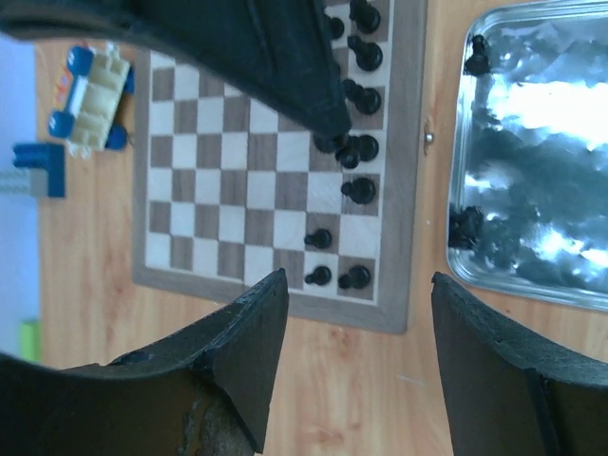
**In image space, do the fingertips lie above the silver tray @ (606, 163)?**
no

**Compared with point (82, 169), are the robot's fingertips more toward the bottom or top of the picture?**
bottom

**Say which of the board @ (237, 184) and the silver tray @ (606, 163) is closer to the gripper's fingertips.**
silver tray

